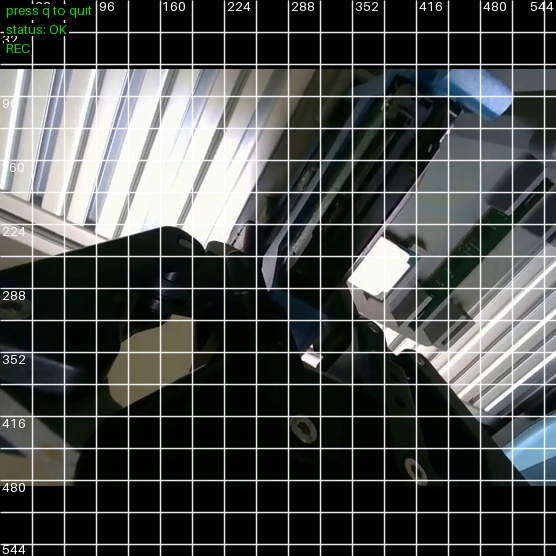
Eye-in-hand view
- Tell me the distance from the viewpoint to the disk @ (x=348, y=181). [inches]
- It's about 3.9in away.
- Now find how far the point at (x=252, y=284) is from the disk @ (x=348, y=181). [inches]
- They're about 1.6in apart.
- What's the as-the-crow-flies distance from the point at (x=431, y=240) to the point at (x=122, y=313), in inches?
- I get 9.3in.
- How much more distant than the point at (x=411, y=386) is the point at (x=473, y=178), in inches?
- Roughly 5.1in.
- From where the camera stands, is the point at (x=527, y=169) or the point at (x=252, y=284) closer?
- Closer: the point at (x=252, y=284)
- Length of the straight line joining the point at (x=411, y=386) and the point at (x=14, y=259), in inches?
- It's about 11.9in.
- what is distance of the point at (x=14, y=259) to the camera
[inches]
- The camera is 10.6in from the point at (x=14, y=259).
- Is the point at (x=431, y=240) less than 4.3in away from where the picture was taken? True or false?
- false
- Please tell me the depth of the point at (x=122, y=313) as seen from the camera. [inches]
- The point at (x=122, y=313) sits about 3.3in away.
